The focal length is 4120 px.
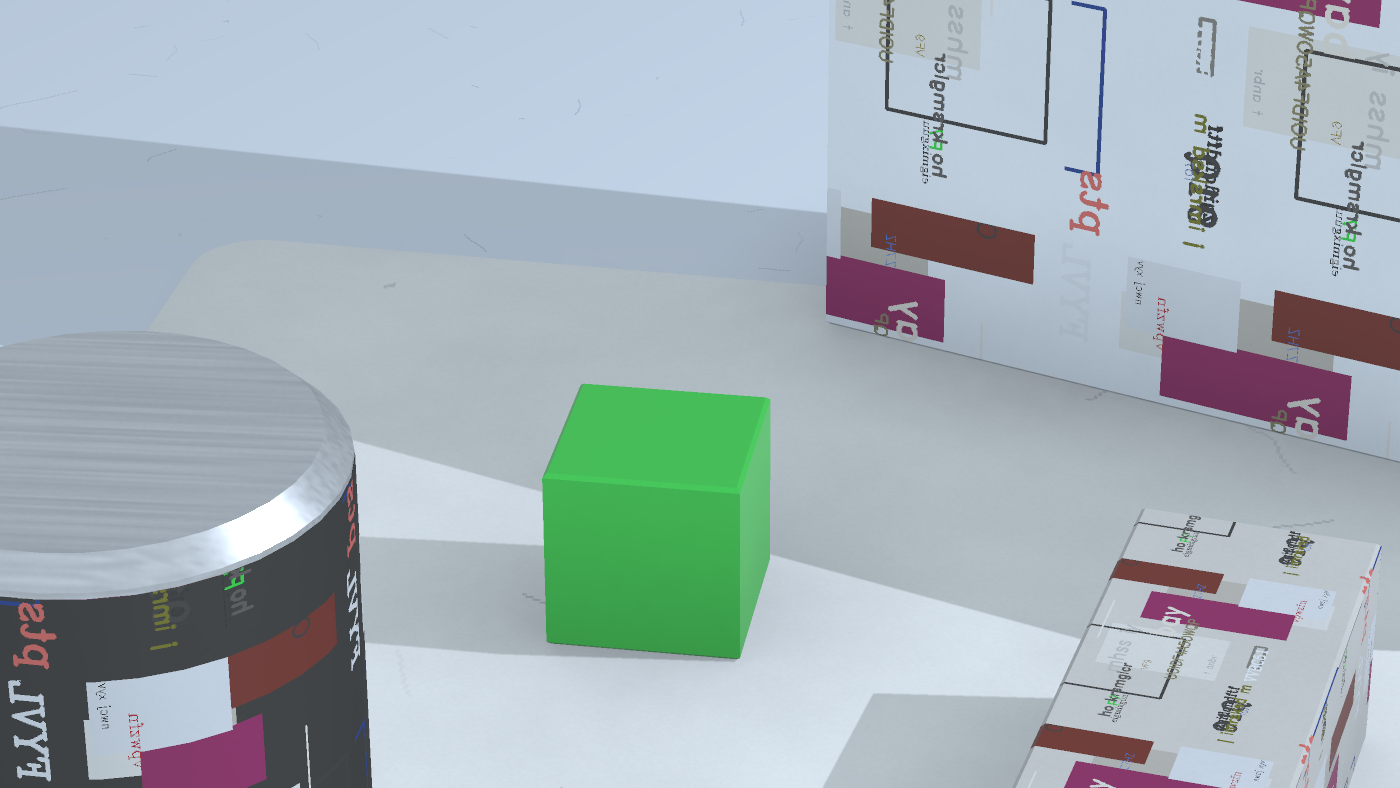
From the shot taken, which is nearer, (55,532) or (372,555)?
(55,532)

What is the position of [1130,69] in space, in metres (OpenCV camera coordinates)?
(0.083, -0.063, 0.798)

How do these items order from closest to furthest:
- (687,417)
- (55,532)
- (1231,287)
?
(55,532)
(687,417)
(1231,287)

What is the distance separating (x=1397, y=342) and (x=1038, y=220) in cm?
7.7

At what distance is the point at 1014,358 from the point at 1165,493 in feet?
0.19

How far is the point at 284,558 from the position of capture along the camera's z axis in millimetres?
573

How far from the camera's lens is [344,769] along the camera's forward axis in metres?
0.60

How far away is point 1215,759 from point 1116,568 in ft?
0.20

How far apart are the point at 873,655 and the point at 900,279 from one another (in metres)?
0.12

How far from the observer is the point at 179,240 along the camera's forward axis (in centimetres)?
89.7

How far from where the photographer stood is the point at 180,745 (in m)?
0.57

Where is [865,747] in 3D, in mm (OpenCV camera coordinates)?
(29, 62, 718)

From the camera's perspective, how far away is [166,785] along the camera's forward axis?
0.58 m

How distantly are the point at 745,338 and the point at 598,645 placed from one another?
0.12 meters

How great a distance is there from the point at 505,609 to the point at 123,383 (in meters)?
0.17

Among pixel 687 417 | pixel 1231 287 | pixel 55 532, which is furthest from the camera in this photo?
pixel 1231 287

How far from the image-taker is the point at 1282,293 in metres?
0.80

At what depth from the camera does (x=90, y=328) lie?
86.0cm

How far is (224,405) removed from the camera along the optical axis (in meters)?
0.60

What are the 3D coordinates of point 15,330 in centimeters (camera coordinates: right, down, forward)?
(-14.3, -1.3, 86.0)

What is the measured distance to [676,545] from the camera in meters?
0.73

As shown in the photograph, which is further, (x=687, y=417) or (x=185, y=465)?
(x=687, y=417)

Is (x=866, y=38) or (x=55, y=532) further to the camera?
(x=866, y=38)
